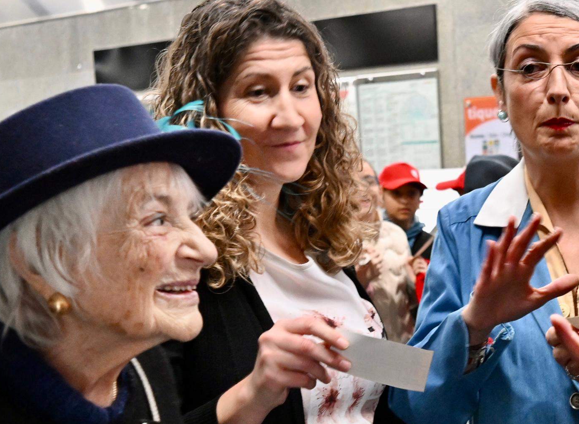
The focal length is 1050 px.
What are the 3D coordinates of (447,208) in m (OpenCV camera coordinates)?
(0.37, -0.01, 2.43)

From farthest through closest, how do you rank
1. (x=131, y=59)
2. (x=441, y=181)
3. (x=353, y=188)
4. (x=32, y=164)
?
(x=131, y=59), (x=441, y=181), (x=353, y=188), (x=32, y=164)

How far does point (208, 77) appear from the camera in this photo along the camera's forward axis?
2386 millimetres

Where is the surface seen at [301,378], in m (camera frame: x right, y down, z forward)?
(0.02, 0.30, 1.88)

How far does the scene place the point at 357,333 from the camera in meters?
1.79

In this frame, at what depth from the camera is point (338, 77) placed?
284cm

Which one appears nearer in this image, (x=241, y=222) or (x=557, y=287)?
(x=557, y=287)

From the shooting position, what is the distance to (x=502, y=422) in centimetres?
211

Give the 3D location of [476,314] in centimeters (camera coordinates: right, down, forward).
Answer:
(34, 19, 191)

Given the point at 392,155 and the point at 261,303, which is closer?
the point at 261,303

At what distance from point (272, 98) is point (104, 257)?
2.96 feet

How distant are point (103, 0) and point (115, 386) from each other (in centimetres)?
1035

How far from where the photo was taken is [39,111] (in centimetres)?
151

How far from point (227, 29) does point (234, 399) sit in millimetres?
838

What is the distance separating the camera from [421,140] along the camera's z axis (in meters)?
9.28

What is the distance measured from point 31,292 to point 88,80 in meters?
10.5

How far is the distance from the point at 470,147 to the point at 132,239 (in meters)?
7.58

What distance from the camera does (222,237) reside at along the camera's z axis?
7.24ft

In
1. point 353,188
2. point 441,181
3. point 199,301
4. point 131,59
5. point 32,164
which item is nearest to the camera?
point 32,164

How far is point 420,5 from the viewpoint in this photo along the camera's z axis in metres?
9.14

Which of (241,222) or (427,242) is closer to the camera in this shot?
(241,222)

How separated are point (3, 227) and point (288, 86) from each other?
985mm

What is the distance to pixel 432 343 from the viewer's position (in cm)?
211
